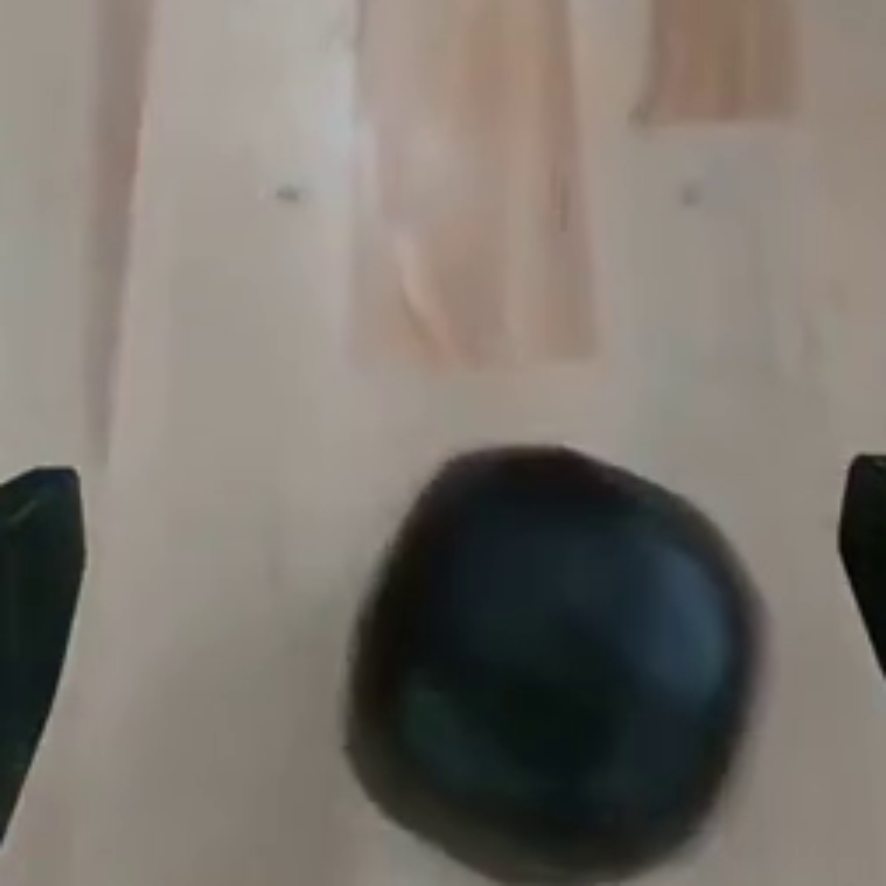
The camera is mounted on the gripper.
**Question:** What would you say the width of the dark round fruit is?
**Answer:** Probably around 5.0 cm.

